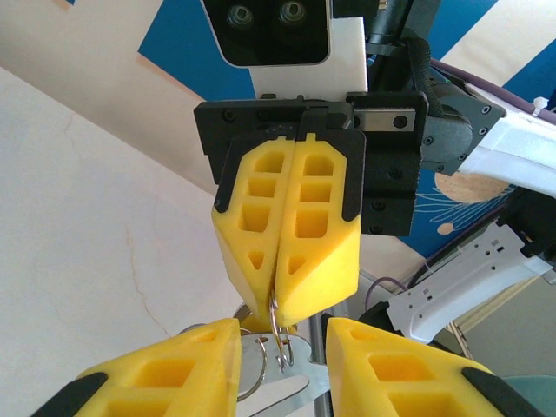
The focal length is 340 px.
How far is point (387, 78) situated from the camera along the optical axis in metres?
0.230

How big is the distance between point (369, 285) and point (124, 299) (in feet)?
1.982

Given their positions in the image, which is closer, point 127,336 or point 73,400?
point 73,400

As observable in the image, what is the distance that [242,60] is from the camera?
129mm

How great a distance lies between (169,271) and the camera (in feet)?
1.561

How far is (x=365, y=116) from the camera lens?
0.148m

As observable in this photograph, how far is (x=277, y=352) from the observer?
110mm

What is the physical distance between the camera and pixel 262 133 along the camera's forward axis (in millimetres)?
135

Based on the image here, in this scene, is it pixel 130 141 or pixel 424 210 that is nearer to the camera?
pixel 130 141

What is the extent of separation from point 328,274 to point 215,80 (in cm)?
57.5

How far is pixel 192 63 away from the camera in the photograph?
59.1 cm

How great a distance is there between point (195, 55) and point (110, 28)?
0.463 ft

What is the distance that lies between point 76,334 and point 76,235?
0.129m

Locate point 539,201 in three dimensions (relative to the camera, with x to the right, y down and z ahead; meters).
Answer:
(0.289, -0.007, 0.373)

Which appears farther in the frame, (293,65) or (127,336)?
(127,336)

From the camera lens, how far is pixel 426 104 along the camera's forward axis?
142 millimetres

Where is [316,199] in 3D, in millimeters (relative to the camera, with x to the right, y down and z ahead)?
(13, -3, 118)
